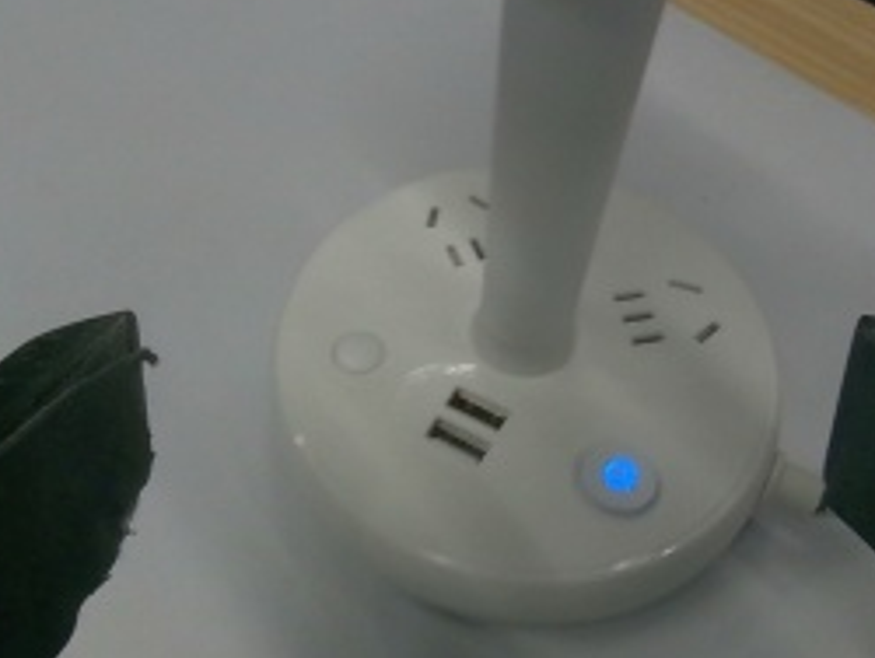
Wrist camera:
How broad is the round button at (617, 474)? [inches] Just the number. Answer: 0.6
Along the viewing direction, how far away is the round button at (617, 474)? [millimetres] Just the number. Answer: 155
